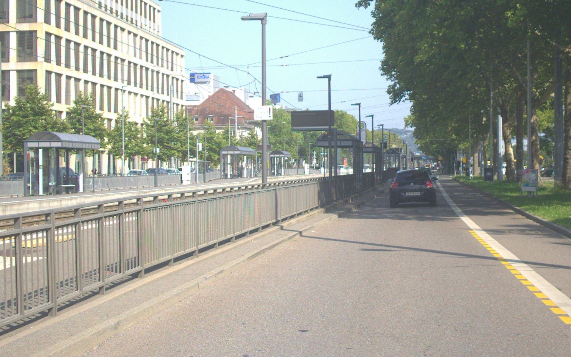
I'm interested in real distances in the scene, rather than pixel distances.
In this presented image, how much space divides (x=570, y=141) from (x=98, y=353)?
45.7m

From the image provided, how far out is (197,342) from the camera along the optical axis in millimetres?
8740

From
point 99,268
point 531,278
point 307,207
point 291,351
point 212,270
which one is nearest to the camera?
point 291,351

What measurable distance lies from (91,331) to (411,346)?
275 cm

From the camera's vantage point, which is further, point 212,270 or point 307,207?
point 307,207

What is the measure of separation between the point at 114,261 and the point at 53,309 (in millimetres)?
1755

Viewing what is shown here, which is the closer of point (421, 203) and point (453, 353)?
point (453, 353)

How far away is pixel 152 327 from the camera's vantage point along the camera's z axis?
31.1 ft

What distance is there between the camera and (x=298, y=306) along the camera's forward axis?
37.0ft

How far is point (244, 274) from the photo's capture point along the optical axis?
14.2 m

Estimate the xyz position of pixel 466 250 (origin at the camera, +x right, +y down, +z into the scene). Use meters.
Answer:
(3.48, 1.44, 19.37)

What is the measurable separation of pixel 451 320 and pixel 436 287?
2.83m

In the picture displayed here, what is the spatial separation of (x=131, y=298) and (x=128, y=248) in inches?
26.4

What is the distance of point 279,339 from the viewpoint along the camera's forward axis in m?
9.11

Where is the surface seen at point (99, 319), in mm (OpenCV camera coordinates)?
(-1687, 1317, 9342)

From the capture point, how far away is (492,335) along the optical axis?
9.51 meters

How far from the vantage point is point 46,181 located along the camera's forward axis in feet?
159

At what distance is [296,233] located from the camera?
71.6 feet

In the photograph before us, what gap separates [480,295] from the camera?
1259 cm

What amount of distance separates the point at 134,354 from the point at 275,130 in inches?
556

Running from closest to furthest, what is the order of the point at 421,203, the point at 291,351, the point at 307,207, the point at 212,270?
1. the point at 291,351
2. the point at 212,270
3. the point at 307,207
4. the point at 421,203

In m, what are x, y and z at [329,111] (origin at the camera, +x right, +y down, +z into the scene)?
(1.78, -2.45, 39.58)

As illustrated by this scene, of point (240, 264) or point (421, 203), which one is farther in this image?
point (421, 203)
